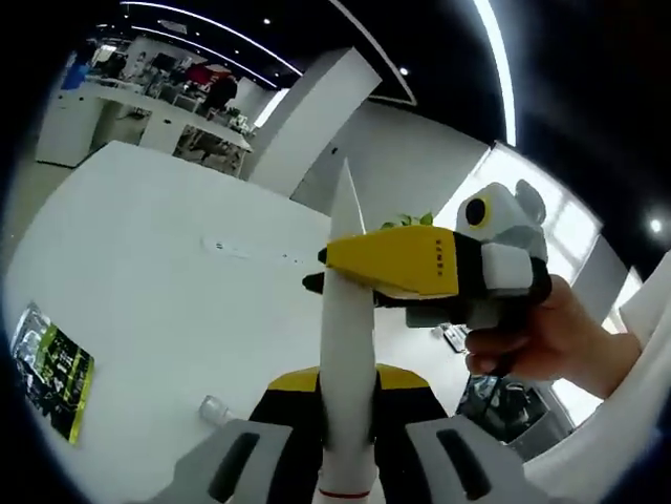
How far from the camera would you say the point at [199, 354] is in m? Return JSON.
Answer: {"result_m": 0.227}
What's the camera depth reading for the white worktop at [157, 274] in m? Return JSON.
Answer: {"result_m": 0.263}
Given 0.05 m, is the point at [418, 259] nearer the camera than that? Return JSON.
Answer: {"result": false}
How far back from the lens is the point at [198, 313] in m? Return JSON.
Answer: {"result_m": 0.276}
